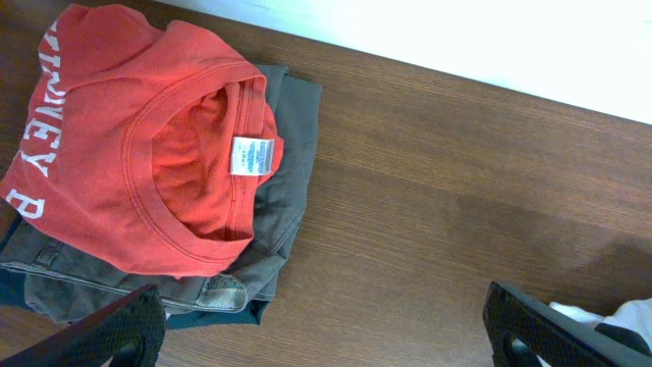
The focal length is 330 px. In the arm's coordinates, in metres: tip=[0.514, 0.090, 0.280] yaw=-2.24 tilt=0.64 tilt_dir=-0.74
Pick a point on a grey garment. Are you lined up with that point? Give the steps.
Grey garment: at (75, 283)
Where the gripper would land if it went straight down: (310, 258)
Error right in the image ≈ -0.213 m
Error up in the image ≈ -0.023 m
Image right, in the arm's axes = (cos(yaw), sin(yaw)) = (cos(-2.24), sin(-2.24)) = (-0.620, -0.784)
Image up, in the arm's axes = (-sin(yaw), cos(yaw)) = (0.784, -0.620)
Move = error right × image right + error up × image up = -0.213 × (-0.620, -0.784) + (-0.023) × (0.784, -0.620) = (0.114, 0.181) m
New position = tip + move = (0.514, 0.090) + (0.114, 0.181) = (0.628, 0.271) m
Distance to move = √(0.114² + 0.181²) = 0.214 m
Lined up (within 0.02 m)? 0.214 ≥ 0.02, so no
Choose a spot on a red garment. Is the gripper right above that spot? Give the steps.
Red garment: at (120, 184)
Where the gripper would land if it went straight down: (310, 258)
Error right in the image ≈ -0.163 m
Error up in the image ≈ 0.064 m
Image right, in the arm's axes = (cos(yaw), sin(yaw)) = (cos(-2.24), sin(-2.24)) = (-0.620, -0.784)
Image up, in the arm's axes = (-sin(yaw), cos(yaw)) = (0.784, -0.620)
Move = error right × image right + error up × image up = -0.163 × (-0.620, -0.784) + 0.064 × (0.784, -0.620) = (0.151, 0.088) m
New position = tip + move = (0.514, 0.090) + (0.151, 0.088) = (0.665, 0.178) m
Distance to move = √(0.151² + 0.088²) = 0.175 m
Lined up (within 0.02 m)? 0.175 ≥ 0.02, so no
